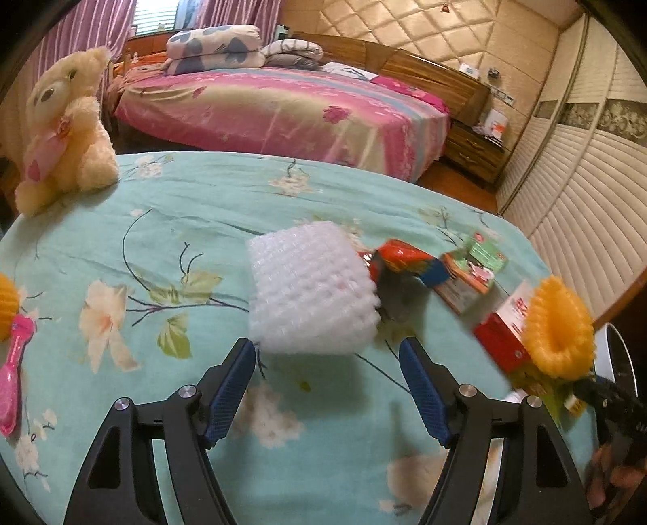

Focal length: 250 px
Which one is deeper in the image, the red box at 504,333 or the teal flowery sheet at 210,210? The teal flowery sheet.
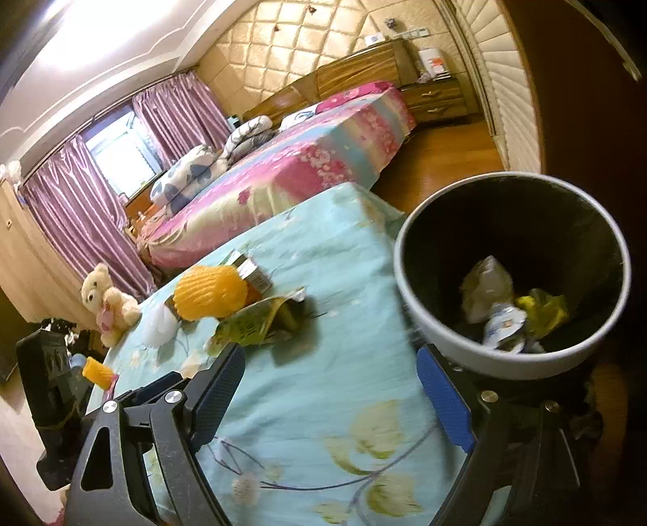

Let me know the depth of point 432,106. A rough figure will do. 1520 millimeters.
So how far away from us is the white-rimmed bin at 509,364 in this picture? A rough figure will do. 91 millimeters.
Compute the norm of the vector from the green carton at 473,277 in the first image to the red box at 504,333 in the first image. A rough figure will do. 46 millimeters.
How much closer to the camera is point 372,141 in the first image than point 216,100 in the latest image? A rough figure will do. 2032 millimeters.
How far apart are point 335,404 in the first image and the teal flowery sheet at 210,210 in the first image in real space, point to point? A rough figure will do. 166 millimeters.
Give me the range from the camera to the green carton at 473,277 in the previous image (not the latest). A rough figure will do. 162 millimeters.
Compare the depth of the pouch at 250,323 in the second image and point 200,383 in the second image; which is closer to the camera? Point 200,383 in the second image.
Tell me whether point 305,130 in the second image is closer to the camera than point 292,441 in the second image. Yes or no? No.
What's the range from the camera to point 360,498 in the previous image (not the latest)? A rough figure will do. 87 millimeters.
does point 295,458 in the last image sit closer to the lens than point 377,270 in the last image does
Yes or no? Yes.
